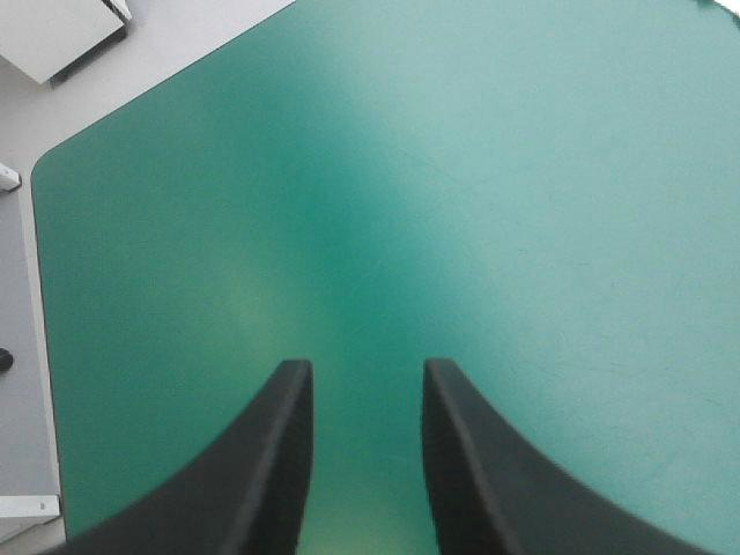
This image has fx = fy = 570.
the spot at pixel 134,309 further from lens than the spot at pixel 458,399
Yes.
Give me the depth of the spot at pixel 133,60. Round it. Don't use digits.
Two hundred three centimetres.
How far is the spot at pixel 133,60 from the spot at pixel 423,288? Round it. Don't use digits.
One hundred ninety-two centimetres.
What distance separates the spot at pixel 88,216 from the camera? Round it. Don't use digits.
Sixty-three centimetres.
